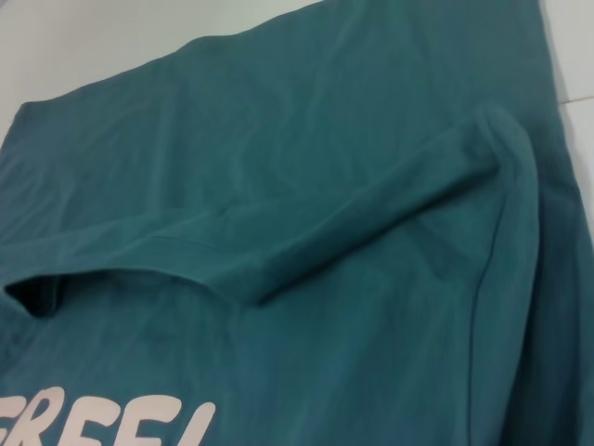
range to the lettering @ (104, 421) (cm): 30.3
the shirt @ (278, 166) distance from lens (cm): 37.8
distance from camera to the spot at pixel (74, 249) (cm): 42.1
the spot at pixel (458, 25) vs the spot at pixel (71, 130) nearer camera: spot at pixel (458, 25)
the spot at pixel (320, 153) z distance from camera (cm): 36.7
